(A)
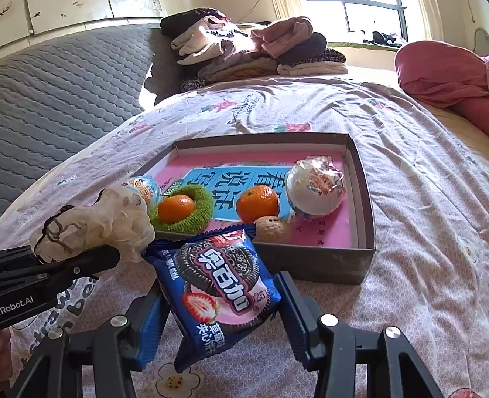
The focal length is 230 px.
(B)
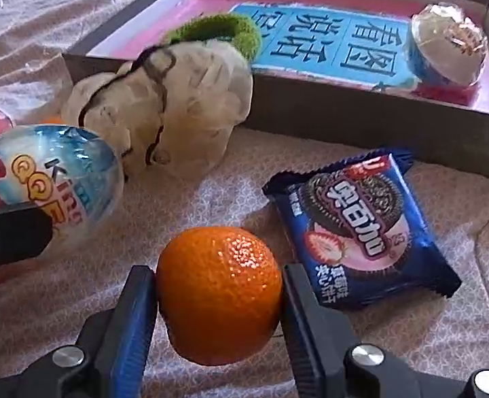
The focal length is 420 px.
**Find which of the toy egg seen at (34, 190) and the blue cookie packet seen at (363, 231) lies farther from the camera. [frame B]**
The blue cookie packet

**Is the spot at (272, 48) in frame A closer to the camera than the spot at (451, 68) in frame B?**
No

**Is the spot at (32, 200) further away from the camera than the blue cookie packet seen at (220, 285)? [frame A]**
Yes

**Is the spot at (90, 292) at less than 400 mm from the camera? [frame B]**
Yes

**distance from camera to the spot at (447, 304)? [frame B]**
150 mm

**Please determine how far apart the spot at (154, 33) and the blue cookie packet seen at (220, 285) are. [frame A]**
1598 mm

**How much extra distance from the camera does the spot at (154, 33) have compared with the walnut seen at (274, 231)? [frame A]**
925 mm

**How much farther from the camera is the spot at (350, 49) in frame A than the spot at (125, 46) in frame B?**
1715 mm

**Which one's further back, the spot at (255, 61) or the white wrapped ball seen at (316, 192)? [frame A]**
The spot at (255, 61)

